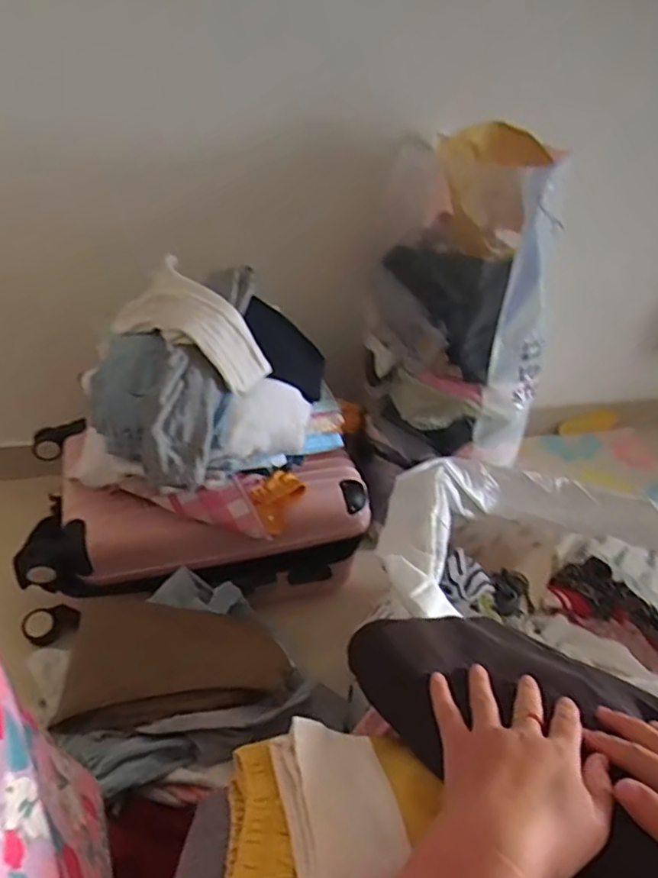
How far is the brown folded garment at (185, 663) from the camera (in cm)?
87.8
